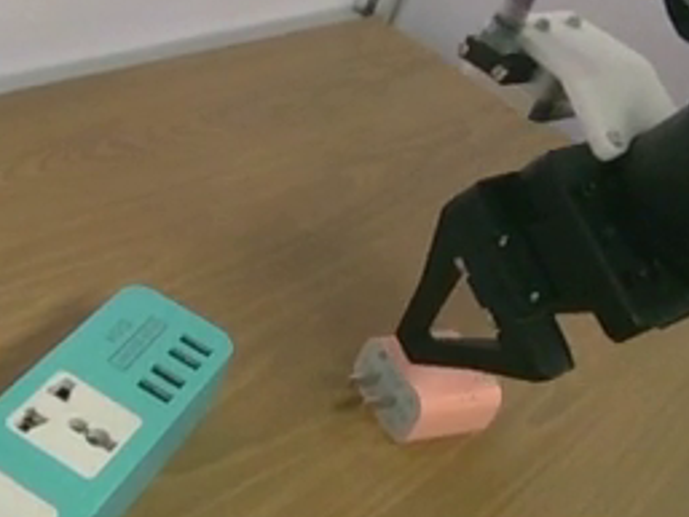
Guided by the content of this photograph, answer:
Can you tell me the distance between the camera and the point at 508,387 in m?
0.487

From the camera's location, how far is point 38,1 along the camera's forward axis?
55.4 centimetres

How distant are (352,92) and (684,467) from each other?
0.305 metres

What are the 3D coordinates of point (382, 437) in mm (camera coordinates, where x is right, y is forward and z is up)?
(14, 429, -71)

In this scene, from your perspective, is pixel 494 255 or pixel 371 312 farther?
pixel 371 312

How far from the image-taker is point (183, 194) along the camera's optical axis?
0.514m

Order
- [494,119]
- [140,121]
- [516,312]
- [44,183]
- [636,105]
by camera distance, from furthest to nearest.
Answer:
[494,119] → [140,121] → [44,183] → [636,105] → [516,312]

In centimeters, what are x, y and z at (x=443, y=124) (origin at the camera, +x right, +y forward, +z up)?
(6.1, 68.5, 8.6)

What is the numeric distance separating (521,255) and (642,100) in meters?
0.074

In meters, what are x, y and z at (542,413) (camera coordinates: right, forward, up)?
(0.085, 0.483, -0.068)

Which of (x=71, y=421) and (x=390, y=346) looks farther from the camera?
(x=390, y=346)

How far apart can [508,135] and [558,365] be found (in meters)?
0.373

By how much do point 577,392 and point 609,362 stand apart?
3.8 centimetres

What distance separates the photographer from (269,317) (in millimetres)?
462

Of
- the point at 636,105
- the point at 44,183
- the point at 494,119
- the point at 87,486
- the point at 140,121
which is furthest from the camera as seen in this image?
the point at 494,119

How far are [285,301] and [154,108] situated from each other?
15.8cm

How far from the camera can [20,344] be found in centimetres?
39.0

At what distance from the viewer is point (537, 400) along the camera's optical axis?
1.602 feet

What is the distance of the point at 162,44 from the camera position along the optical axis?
66.3 centimetres

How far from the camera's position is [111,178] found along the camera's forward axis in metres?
0.501

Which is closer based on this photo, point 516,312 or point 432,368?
point 516,312

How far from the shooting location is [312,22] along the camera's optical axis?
2.574ft

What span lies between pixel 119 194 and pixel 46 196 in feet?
0.123
